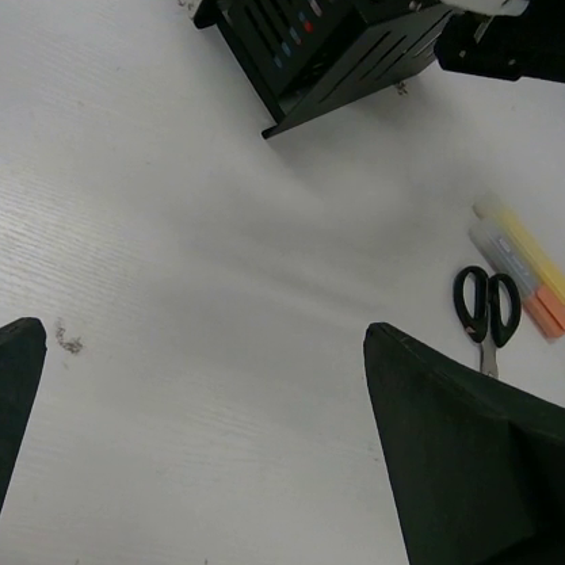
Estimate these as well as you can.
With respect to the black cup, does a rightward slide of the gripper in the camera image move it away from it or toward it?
Toward it

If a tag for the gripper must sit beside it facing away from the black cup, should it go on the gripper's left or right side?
Left

